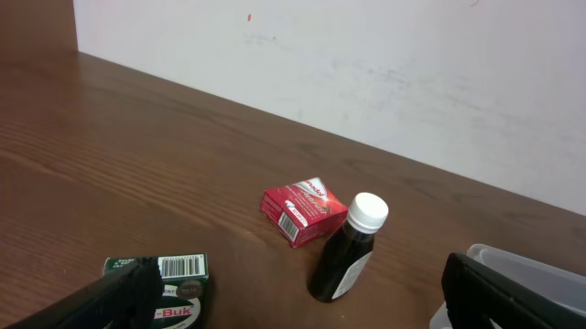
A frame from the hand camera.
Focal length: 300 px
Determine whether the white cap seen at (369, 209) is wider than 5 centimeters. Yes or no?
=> no
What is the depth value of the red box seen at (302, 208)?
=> 0.335 meters
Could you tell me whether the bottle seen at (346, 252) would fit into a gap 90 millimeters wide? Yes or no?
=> yes
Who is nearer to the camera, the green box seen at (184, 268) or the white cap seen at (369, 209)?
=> the green box
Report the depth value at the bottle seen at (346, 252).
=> 0.256 meters
